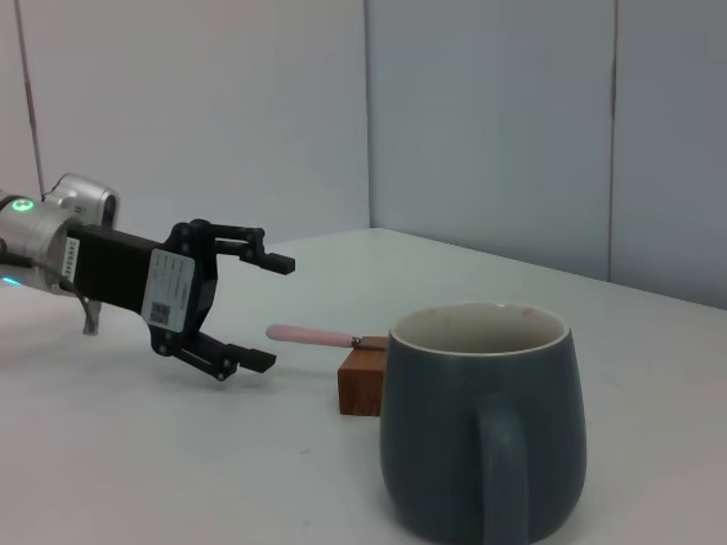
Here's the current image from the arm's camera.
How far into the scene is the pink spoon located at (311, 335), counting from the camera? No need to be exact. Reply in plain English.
The estimated depth of the pink spoon located at (311, 335) from the camera is 20 inches.
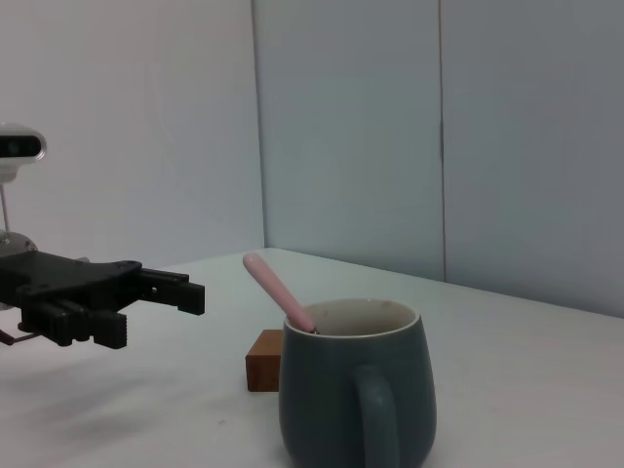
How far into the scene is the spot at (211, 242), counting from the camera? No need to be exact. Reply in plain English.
The estimated depth of the spot at (211, 242) from the camera is 39 inches.
